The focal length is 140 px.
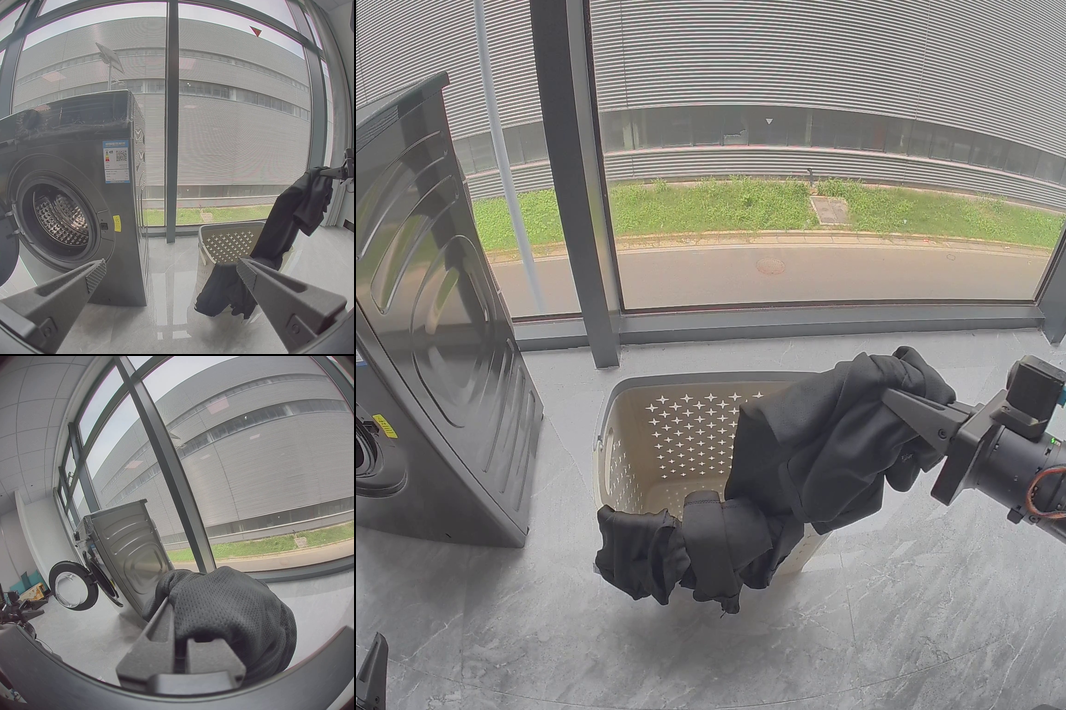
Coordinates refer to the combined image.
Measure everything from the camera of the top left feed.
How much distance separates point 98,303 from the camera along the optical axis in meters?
0.450

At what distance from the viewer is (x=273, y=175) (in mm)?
1165

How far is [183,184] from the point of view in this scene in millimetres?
1076

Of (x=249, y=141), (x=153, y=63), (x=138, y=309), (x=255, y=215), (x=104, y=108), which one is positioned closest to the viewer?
(x=104, y=108)

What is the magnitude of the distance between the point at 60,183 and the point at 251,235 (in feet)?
2.766

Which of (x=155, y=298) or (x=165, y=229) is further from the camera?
(x=165, y=229)

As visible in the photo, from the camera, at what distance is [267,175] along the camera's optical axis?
1.157 metres

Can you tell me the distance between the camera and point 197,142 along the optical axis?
3.346ft

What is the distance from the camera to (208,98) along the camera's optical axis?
3.140 ft

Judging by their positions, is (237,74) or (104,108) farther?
(237,74)

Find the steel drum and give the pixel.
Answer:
(61,217)

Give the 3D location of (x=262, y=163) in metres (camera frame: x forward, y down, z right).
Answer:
(1.123, -0.130, 0.734)

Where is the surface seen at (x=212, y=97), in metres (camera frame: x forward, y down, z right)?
(0.958, -0.579, 0.258)

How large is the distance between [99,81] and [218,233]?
1235 millimetres

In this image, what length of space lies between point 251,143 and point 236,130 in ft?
0.567

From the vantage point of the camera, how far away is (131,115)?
13.15 inches

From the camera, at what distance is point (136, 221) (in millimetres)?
393

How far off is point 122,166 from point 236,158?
961 mm
